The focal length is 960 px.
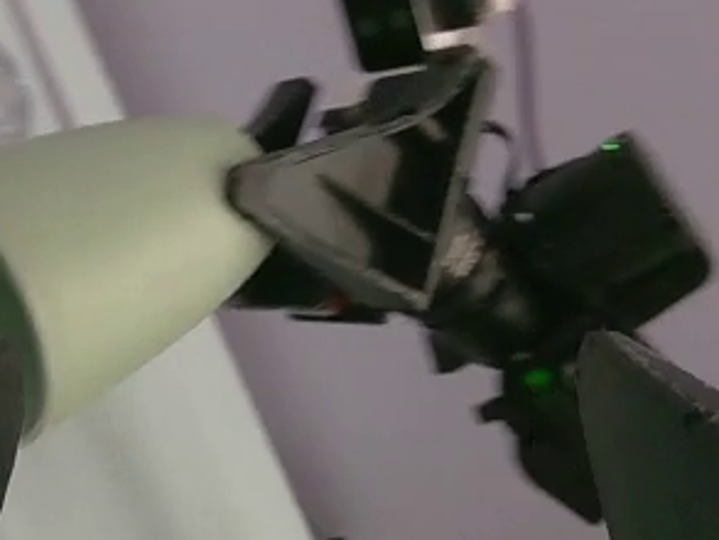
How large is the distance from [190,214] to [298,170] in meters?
0.043

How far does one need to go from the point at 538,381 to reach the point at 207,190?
197 mm

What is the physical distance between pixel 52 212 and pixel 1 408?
10.6 cm

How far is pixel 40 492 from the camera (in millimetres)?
569

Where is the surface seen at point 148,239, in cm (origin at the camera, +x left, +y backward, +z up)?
(5.6, -25.1, 0.8)

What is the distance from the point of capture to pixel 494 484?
0.886 m

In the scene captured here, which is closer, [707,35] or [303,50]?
[707,35]

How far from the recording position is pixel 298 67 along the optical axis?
0.838 m

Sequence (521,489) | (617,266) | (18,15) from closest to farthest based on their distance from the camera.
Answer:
(617,266)
(18,15)
(521,489)

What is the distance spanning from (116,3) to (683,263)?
638 millimetres

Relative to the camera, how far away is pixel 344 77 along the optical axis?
0.830 metres

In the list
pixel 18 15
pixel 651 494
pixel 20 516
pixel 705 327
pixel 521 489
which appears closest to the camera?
pixel 651 494

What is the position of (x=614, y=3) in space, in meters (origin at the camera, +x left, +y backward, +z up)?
(-0.202, -0.766, 0.212)

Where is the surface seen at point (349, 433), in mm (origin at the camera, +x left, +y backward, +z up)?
(10, -909, -153)

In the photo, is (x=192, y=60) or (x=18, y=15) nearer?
(x=18, y=15)

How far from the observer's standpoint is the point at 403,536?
3.021ft

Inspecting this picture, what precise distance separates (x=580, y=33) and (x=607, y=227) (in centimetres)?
43.4

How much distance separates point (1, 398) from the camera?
13.6cm

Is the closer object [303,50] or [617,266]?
[617,266]

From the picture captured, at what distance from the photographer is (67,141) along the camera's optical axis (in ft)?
0.860

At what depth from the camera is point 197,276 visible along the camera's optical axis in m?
0.268

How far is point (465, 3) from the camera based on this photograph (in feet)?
1.298

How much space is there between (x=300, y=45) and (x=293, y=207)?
22.46 inches
